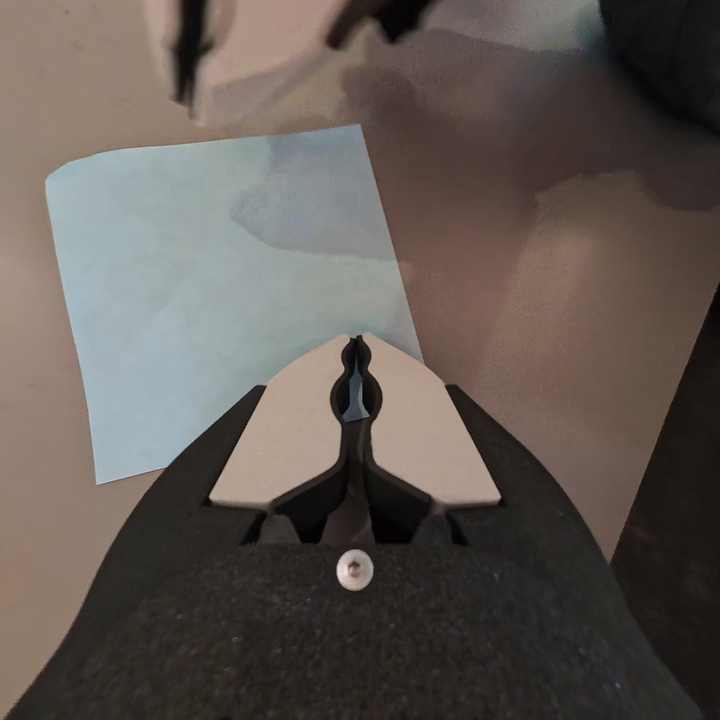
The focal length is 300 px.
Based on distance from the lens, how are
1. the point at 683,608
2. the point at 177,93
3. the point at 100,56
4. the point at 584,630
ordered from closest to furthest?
the point at 584,630, the point at 177,93, the point at 683,608, the point at 100,56

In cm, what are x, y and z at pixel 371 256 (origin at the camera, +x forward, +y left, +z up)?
(15.4, -0.6, 5.3)

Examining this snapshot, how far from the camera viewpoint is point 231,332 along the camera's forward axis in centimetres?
14.4

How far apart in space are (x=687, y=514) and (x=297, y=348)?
0.198 meters

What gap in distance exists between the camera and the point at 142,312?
0.142 m

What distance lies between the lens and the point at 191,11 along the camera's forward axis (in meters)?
0.093

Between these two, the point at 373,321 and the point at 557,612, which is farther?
the point at 373,321

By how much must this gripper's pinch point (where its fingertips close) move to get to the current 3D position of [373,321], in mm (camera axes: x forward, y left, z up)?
(6, -8, 9)

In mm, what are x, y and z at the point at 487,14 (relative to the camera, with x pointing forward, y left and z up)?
(181, -76, 206)

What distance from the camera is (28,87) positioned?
15.5cm

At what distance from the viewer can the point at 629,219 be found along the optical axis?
166 millimetres

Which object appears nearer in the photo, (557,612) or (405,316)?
(557,612)

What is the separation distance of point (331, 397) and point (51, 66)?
234 millimetres

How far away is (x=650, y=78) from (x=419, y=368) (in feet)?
0.750

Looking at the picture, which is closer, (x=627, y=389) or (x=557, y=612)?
(x=557, y=612)

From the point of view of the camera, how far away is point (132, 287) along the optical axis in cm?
14.4

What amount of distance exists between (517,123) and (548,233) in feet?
0.222

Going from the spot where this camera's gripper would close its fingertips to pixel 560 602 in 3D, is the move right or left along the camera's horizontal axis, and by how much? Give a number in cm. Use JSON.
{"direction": "right", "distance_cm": 3.1}

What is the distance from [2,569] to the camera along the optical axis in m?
0.123

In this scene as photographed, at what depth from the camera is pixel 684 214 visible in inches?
6.63

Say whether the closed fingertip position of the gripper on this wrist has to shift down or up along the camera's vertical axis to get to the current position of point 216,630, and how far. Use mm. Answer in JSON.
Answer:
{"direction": "down", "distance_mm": 48}

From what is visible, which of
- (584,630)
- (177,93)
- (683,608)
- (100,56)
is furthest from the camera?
(100,56)

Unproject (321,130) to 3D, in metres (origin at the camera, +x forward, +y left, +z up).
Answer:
(0.163, 0.020, 0.124)

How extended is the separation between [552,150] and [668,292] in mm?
99

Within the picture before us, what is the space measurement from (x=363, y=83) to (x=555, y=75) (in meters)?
0.114

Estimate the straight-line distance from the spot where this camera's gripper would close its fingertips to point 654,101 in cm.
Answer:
22.9

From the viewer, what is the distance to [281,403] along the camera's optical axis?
0.088 m
